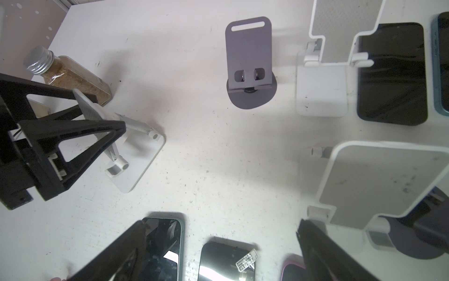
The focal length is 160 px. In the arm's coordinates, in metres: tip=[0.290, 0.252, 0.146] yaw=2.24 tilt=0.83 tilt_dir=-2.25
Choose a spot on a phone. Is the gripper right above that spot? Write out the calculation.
Phone: pixel (392, 101)
Spot straight below the gripper: (245, 210)
Offset right in the image ≈ 0.202 m
Offset up in the image ≈ 0.127 m
Image right, in the arm's axes = (cos(yaw), sin(yaw)) = (cos(2.24), sin(2.24)) = (-0.620, 0.784)
Image up, in the arm's axes = (-sin(yaw), cos(yaw)) = (-0.784, -0.620)
Move = offset right * image right + offset up * image up = 0.202 * (-0.620, 0.784) + 0.127 * (-0.784, -0.620) = (-0.225, 0.080) m
Goal = tip + move = (0.290, 0.252) + (-0.225, 0.080) = (0.065, 0.332) m
Distance to move = sqrt((-0.225)^2 + 0.080^2) = 0.239 m
Lined up (within 0.02 m)? 0.239 >= 0.02, so no
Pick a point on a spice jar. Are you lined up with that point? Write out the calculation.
Spice jar: pixel (63, 73)
Spot straight below the gripper: (245, 210)
Offset right in the image ≈ -0.286 m
Offset up in the image ≈ 0.202 m
Image right, in the arm's axes = (cos(yaw), sin(yaw)) = (cos(2.24), sin(2.24)) = (-0.620, 0.784)
Image up, in the arm's axes = (-sin(yaw), cos(yaw)) = (-0.784, -0.620)
Move = offset right * image right + offset up * image up = -0.286 * (-0.620, 0.784) + 0.202 * (-0.784, -0.620) = (0.019, -0.349) m
Goal = tip + move = (0.290, 0.252) + (0.019, -0.349) = (0.309, -0.097) m
Distance to move = sqrt(0.019^2 + (-0.349)^2) = 0.350 m
Lined up (within 0.02 m)? 0.350 >= 0.02, so no
